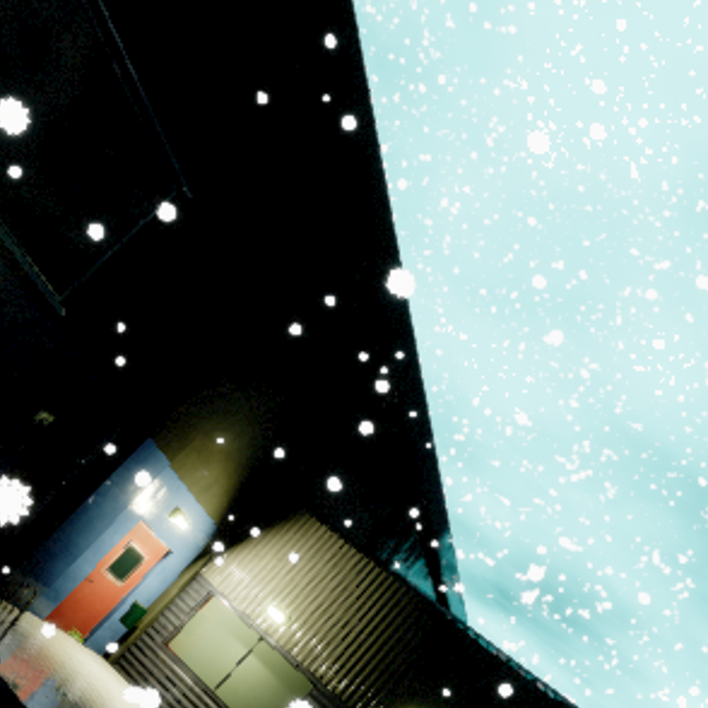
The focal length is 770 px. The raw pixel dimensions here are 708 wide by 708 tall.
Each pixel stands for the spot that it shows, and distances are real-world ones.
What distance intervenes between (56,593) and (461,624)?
7.28 meters

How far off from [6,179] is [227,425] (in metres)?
6.13

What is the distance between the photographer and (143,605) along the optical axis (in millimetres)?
14634

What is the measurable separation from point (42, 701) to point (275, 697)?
21.2 ft

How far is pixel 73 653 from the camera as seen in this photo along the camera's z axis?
1222 centimetres

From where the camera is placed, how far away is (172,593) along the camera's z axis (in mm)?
14988

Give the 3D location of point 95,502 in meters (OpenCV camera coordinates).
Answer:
(-4.30, 2.51, 12.17)

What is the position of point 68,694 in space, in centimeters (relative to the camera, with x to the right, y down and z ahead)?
(-383, 458, 935)

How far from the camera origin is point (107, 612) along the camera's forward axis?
14.1 m

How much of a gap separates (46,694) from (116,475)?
14.3 feet

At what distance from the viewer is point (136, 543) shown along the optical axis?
547 inches

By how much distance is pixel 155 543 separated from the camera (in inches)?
565

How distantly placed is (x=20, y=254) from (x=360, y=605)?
28.6 ft

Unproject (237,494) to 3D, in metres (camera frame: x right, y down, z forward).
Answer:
(-2.46, 3.04, 15.59)

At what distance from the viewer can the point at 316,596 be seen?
14.6 m

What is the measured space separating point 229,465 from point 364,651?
446 cm

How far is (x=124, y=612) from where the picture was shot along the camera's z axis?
1432cm

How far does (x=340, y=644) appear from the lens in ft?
45.6
